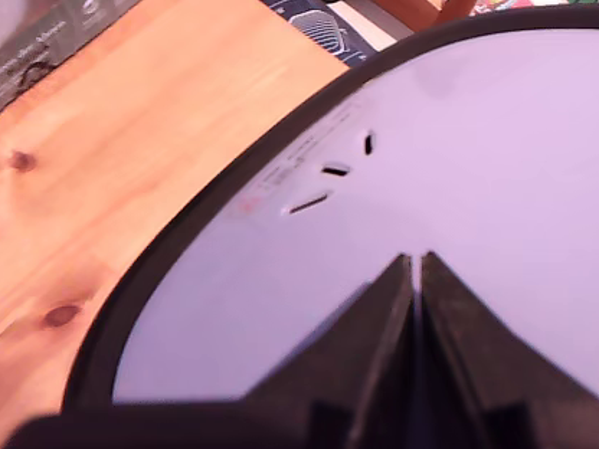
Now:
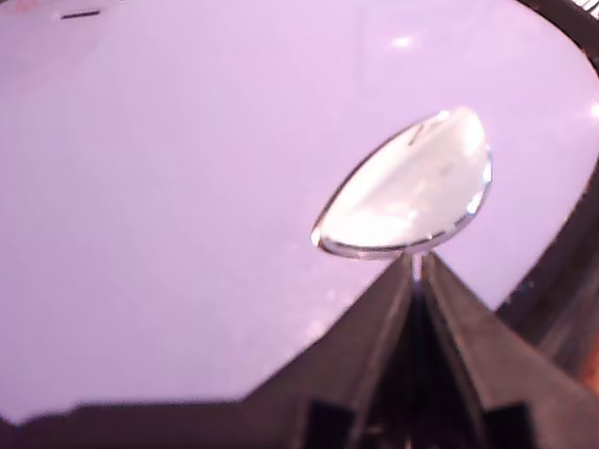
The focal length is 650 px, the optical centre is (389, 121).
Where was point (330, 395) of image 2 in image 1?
on the gripper
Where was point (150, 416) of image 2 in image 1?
on the gripper
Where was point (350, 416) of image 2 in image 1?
on the gripper
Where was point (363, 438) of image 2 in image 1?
on the gripper
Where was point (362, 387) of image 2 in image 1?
on the gripper
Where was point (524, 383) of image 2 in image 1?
on the gripper
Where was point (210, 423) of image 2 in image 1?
on the gripper
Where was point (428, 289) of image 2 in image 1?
on the gripper
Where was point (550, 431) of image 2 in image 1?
on the gripper
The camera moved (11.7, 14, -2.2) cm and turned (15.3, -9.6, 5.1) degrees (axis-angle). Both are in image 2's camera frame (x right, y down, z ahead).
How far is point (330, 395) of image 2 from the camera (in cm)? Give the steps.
Match in image 1: it moves with the camera, so can't triangulate
Depth by eye ≈ 8.0 cm
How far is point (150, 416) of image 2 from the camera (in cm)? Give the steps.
Match in image 1: it moves with the camera, so can't triangulate
Depth by eye ≈ 5.8 cm
